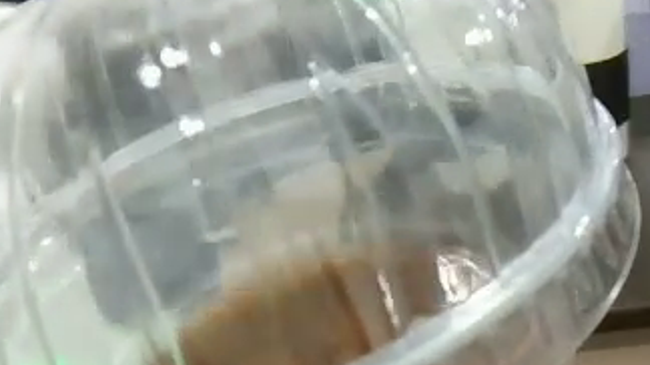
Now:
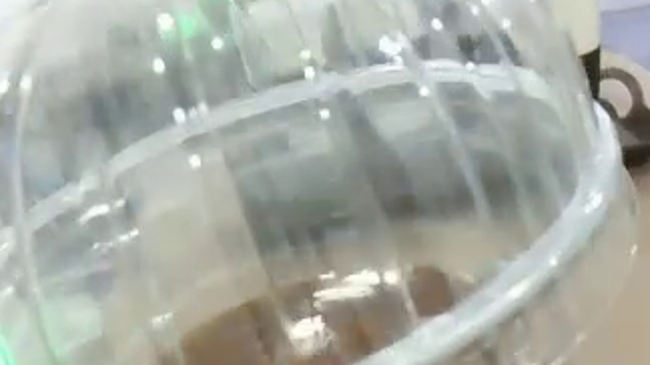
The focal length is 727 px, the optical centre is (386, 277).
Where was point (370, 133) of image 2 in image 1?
moved
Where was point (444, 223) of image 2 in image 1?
moved
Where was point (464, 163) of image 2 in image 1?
moved
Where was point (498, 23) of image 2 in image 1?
moved
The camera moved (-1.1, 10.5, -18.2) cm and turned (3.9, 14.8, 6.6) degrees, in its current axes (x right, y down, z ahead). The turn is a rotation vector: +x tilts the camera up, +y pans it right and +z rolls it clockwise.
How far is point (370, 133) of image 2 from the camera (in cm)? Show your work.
In image 1: it moved, so can't triangulate
Estimated depth ≈ 7.3 cm
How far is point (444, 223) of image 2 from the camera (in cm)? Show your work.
In image 1: it moved, so can't triangulate
Estimated depth ≈ 7.3 cm
